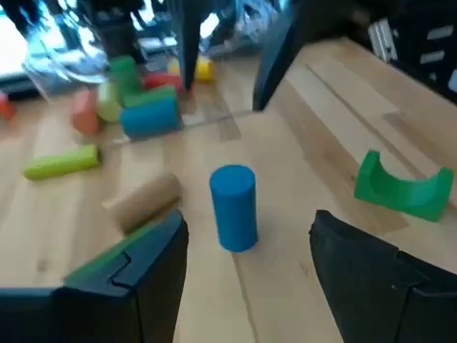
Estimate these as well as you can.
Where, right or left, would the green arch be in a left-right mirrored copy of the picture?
left

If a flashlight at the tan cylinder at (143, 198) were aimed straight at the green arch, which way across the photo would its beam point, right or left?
right

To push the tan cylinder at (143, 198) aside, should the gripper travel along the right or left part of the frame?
left

